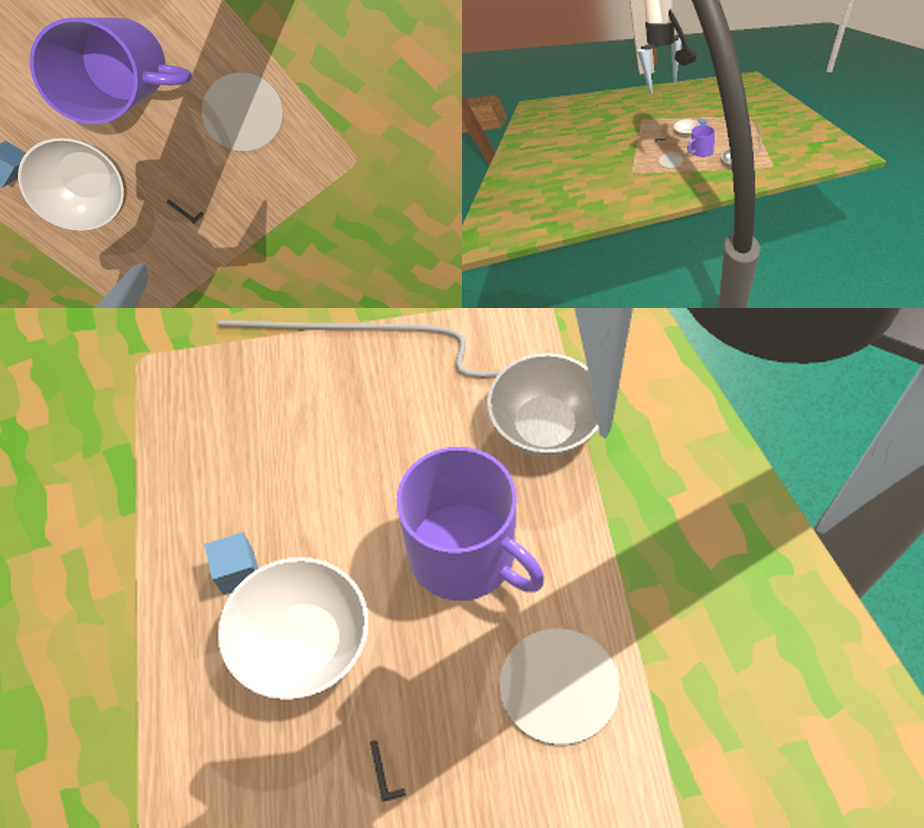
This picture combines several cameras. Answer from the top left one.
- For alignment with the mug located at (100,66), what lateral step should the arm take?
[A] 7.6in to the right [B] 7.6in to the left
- B
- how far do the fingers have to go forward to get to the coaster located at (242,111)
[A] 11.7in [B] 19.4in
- A
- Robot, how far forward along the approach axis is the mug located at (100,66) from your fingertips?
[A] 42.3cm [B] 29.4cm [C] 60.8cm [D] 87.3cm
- B
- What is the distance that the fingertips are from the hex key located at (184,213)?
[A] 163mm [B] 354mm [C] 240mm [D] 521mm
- B
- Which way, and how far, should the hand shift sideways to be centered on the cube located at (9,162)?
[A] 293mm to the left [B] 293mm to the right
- A
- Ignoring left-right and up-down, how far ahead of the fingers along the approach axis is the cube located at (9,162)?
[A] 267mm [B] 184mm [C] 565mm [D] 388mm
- A
